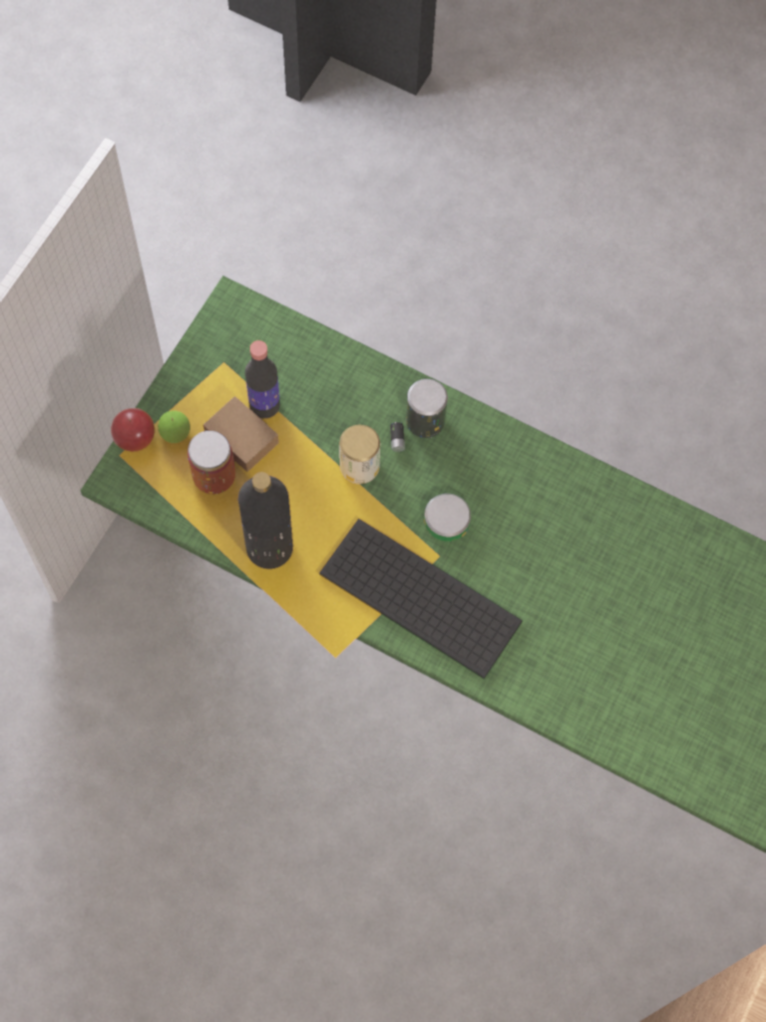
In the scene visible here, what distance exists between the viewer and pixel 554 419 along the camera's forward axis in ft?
13.914

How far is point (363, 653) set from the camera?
400.1cm

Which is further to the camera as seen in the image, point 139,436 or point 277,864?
point 277,864

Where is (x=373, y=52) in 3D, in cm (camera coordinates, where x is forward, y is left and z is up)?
(452.2, 2.5, 122.8)

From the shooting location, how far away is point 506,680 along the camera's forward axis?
3.022 meters

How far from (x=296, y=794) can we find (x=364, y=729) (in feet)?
0.721

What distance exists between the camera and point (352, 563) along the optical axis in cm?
308.2

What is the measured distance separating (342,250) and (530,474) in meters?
1.436

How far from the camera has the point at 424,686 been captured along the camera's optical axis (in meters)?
3.973

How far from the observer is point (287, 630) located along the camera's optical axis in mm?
4019

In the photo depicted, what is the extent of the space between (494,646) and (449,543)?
218mm

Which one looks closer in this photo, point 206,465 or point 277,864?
point 206,465

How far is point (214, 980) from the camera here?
3712mm

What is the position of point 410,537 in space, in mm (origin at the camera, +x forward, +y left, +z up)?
(3122, -51, -49)

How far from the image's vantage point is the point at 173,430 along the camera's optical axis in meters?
3.138

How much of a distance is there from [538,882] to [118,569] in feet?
4.063

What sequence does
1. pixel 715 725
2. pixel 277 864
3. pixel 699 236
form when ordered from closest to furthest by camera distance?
pixel 715 725
pixel 277 864
pixel 699 236
